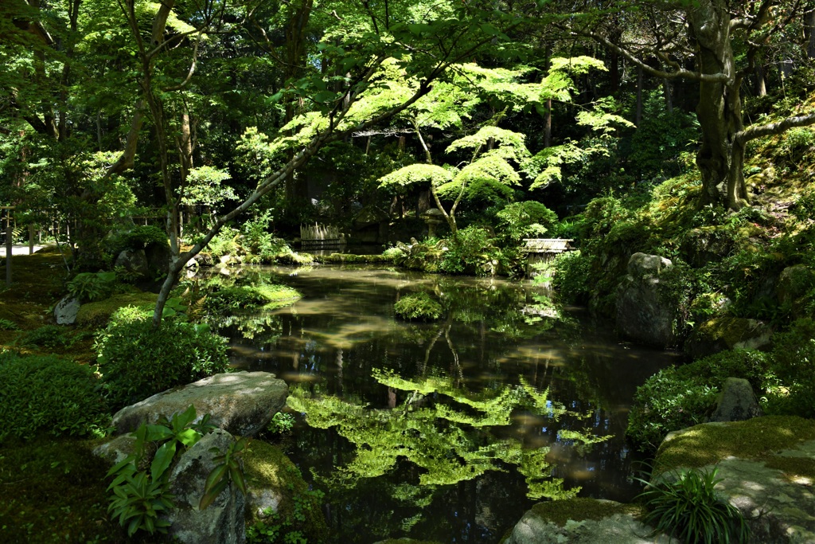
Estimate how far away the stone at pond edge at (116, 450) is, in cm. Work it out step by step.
Endpoints: (95, 455), (135, 437)
Actual span ≈ 30.4 cm
Apparent span = √((135 - 95)² + (455 - 437)²) = 44 px
Focal length ≈ 530 px
Distance from the camera = focal length × actual span / apparent span = 530 × 30.4 / 44 = 366.2 cm
